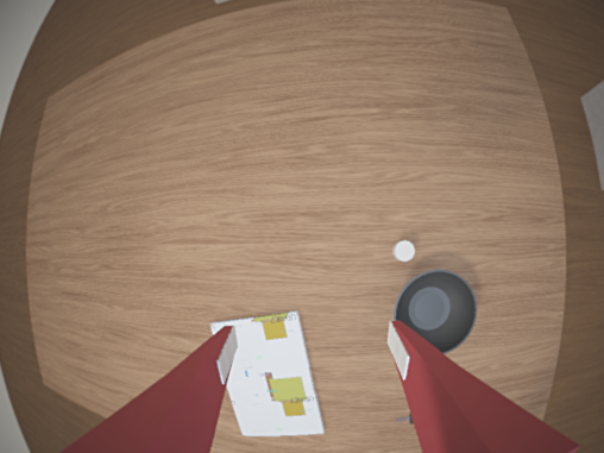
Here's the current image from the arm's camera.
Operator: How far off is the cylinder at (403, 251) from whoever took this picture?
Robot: I'd estimate 37.3 centimetres.
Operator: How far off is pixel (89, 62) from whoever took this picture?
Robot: I'd estimate 177.6 centimetres.
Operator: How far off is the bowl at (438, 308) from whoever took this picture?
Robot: I'd estimate 37.9 centimetres.
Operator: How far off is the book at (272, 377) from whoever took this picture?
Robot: I'd estimate 40.9 centimetres.
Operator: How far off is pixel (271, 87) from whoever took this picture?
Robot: I'd estimate 46.4 centimetres.
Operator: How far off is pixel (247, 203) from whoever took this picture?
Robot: I'd estimate 45.2 centimetres.
